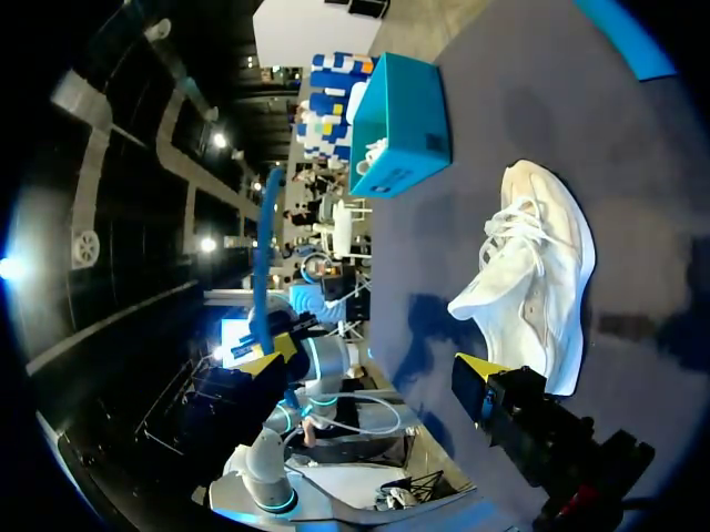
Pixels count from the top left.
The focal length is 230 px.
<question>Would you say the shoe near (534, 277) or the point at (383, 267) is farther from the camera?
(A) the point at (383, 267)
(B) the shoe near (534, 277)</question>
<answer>(A) the point at (383, 267)</answer>
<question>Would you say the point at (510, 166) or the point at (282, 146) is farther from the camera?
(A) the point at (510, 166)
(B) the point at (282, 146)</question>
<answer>(B) the point at (282, 146)</answer>
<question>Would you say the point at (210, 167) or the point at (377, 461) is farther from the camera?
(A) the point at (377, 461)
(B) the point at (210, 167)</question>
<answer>(B) the point at (210, 167)</answer>
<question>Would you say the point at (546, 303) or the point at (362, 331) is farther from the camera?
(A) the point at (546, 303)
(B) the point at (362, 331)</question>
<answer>(B) the point at (362, 331)</answer>
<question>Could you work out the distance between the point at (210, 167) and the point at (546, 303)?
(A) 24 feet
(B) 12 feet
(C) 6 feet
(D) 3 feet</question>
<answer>(A) 24 feet</answer>
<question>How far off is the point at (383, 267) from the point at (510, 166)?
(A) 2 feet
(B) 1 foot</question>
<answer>(A) 2 feet</answer>
